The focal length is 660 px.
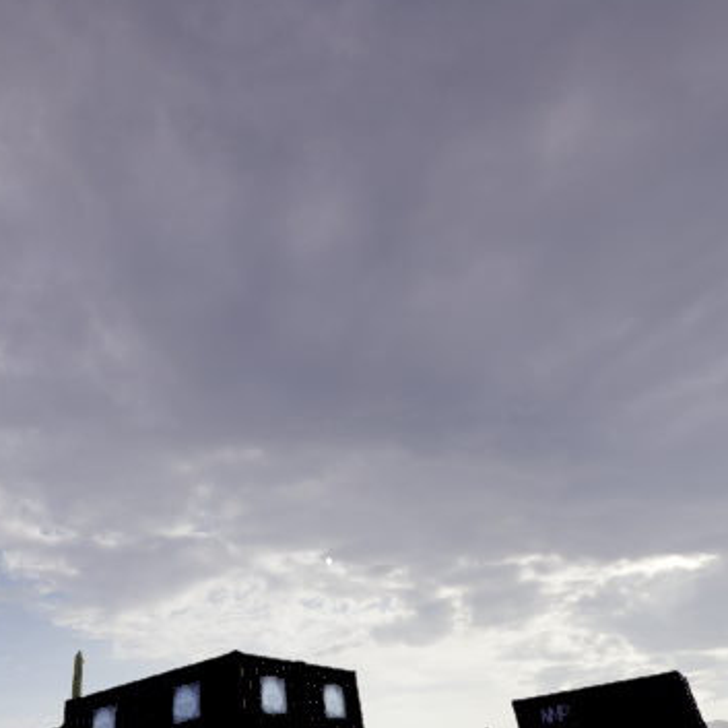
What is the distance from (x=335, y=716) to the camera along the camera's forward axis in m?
16.0

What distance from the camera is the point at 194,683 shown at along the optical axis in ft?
46.4

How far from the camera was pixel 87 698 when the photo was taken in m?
15.6

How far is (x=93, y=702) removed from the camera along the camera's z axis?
1548 cm

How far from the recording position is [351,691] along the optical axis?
673 inches

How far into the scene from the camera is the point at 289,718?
47.9 feet

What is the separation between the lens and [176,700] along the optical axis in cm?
1421
